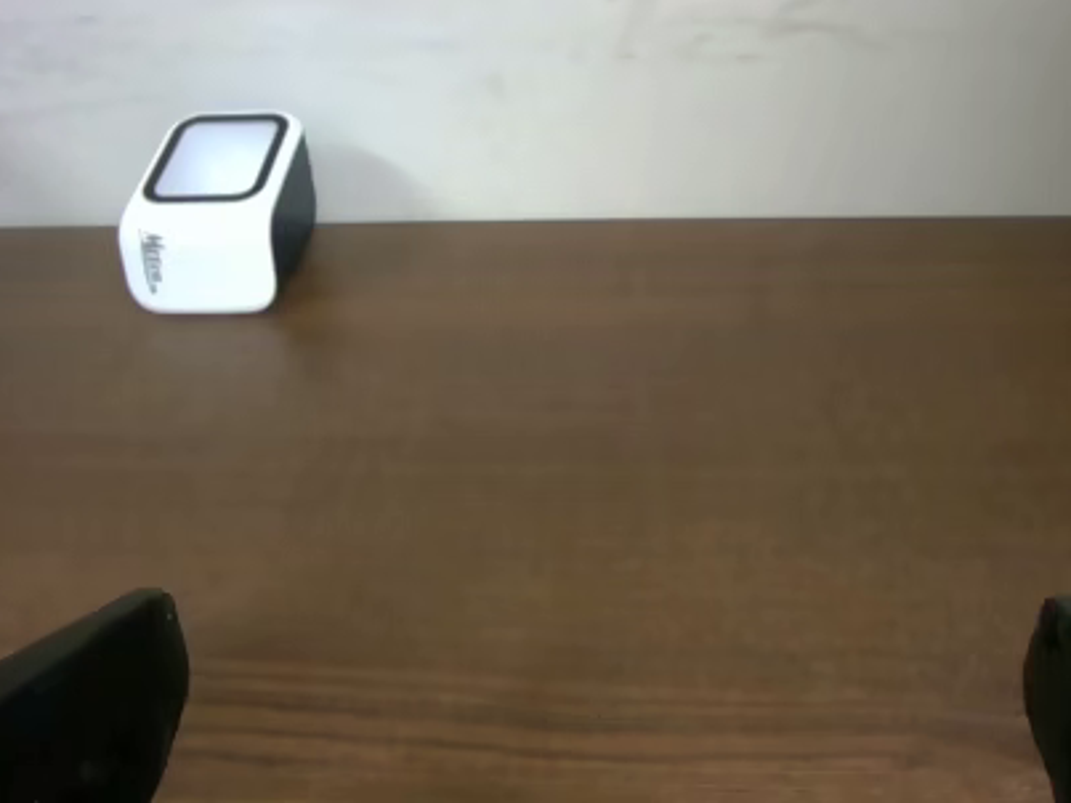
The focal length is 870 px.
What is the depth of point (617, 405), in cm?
42.7
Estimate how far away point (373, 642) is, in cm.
30.4
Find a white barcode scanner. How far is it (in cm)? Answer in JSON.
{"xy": [216, 227], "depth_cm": 49.1}
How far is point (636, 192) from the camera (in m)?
0.622
